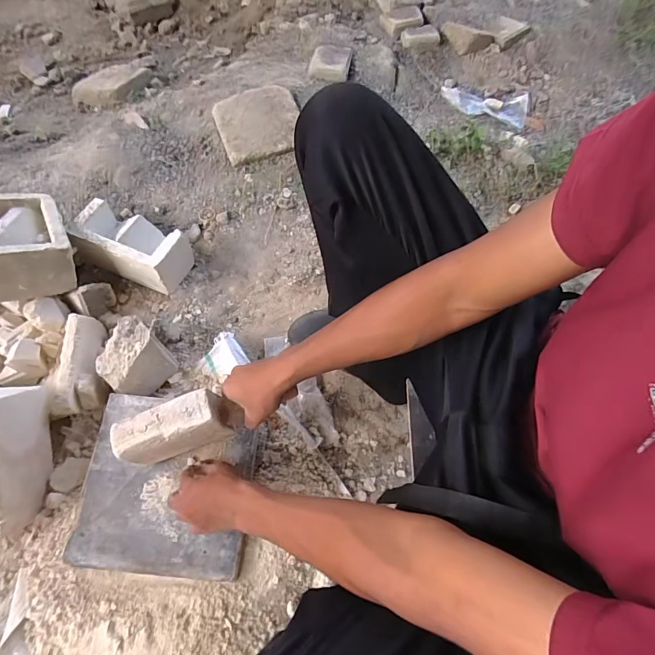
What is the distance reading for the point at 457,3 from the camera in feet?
4.12

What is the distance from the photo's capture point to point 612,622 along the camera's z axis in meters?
0.21

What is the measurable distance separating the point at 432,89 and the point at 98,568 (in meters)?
1.30

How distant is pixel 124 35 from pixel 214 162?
1.01 meters

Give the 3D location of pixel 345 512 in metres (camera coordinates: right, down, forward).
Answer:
(0.017, 0.179, 0.377)

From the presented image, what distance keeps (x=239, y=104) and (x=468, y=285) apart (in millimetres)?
832

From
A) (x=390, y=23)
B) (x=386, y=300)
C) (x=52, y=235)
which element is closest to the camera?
(x=386, y=300)

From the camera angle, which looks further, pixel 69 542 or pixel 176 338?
pixel 176 338

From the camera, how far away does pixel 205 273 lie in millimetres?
831

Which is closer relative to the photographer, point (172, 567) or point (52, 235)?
point (172, 567)

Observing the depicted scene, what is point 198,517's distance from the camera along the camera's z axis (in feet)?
1.63

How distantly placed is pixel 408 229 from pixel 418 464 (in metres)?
0.34

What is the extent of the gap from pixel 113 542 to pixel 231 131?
0.85m

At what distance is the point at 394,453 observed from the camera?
2.282 ft

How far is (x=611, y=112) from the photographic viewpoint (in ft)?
3.46

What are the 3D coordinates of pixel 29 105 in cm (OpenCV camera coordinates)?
(-99.5, -74.2, 130.4)

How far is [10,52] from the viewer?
1.43m

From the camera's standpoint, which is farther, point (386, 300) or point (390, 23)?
point (390, 23)

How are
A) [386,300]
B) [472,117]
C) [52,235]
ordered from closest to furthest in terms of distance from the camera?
[386,300] → [52,235] → [472,117]

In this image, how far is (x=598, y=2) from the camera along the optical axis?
4.128 ft

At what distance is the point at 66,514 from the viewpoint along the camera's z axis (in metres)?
0.59

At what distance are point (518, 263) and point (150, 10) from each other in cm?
180.6

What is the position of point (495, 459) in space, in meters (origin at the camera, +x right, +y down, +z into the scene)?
(0.150, 0.119, 0.350)
